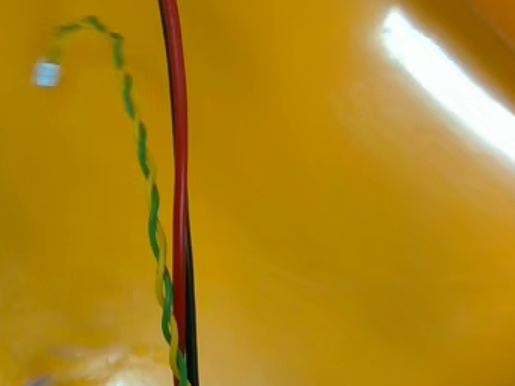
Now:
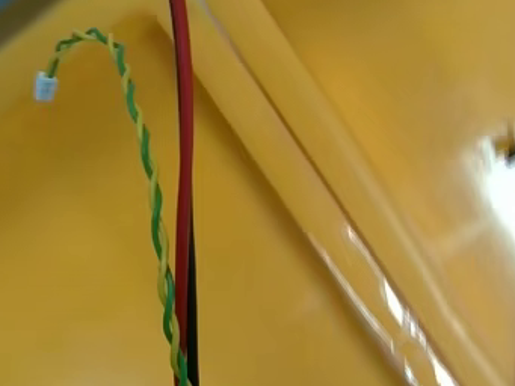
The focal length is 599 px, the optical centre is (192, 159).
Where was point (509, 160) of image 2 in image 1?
out of view
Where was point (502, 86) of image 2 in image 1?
out of view
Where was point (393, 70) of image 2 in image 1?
out of view
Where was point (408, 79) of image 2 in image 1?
out of view
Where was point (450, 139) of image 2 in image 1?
out of view
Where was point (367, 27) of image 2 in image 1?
out of view
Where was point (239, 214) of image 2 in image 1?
out of view
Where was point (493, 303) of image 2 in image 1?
out of view
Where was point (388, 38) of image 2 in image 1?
out of view
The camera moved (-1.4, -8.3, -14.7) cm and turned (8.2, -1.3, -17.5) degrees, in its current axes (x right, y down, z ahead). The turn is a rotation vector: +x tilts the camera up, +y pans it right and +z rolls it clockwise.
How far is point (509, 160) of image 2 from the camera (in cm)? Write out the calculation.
In image 1: out of view, so can't triangulate
Depth ≈ 26.4 cm
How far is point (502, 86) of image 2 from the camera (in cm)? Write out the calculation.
In image 1: out of view, so can't triangulate
Depth ≈ 25.8 cm
